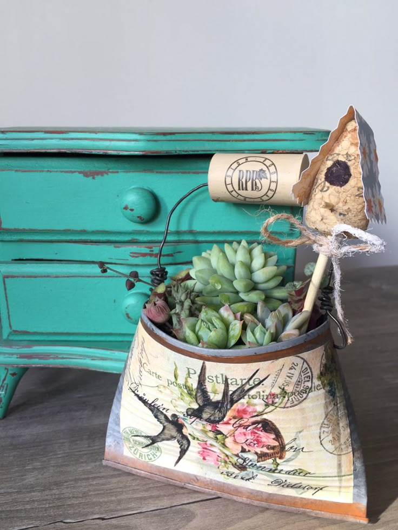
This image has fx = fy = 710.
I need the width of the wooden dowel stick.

0.004 m

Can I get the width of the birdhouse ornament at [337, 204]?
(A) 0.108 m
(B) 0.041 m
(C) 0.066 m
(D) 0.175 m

B

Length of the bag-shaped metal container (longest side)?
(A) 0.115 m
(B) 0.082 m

A

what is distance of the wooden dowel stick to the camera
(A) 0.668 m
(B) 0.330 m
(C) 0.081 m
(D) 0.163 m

B

